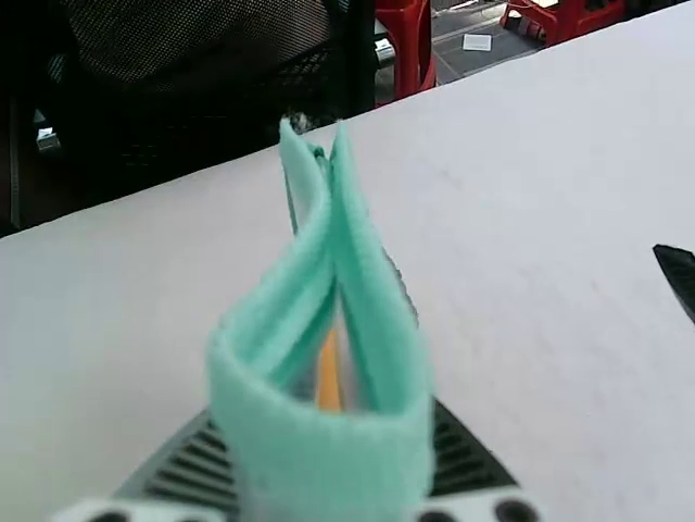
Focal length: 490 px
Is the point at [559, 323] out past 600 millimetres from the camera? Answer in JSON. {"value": false}
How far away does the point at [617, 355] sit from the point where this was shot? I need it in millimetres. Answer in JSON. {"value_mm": 326}
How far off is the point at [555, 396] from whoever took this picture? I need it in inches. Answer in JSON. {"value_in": 12.4}
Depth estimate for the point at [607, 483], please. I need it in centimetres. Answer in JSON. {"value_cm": 29.2}
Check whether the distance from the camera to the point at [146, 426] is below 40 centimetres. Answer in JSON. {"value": true}
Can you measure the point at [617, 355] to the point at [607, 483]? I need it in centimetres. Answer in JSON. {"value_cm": 8.1}
